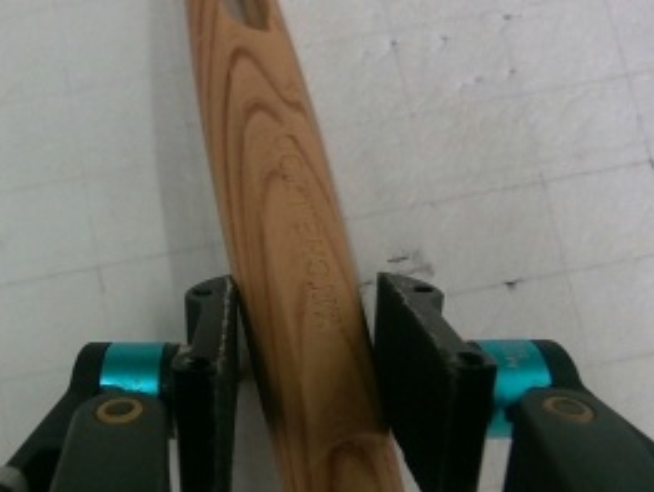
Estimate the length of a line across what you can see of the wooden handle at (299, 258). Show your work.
Physical size ~ 1.9 cm
Edge pixels: (232, 274), (347, 247)
Size in the image = sqrt((347 - 232)**2 + (274 - 247)**2) = 118 px
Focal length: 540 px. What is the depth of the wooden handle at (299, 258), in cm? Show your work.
Depth = focal length * physical size / size in the image = 540 * 1.9 / 118 = 8.7 cm
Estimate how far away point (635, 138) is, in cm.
11.3
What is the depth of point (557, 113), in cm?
11.4
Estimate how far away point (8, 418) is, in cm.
10.7
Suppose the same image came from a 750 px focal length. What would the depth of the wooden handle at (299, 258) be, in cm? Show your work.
Depth = focal length * physical size / size in the image = 750 * 1.9 / 118 = 12.1 cm
